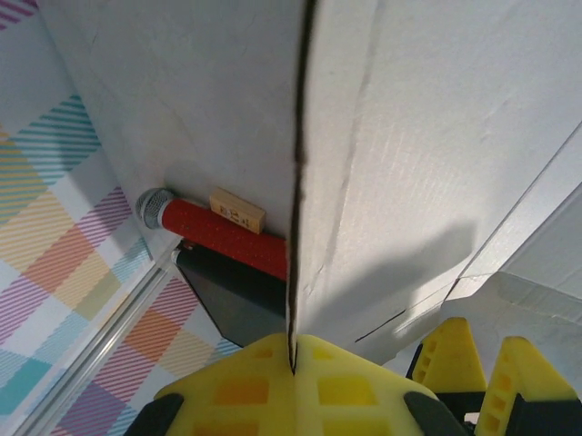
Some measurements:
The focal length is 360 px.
real length of the small wooden block?
(a) 32 millimetres (b) 62 millimetres
Answer:
b
From this vantage point, how far off is the small wooden block?
(a) 364 millimetres (b) 529 millimetres
Answer:
a
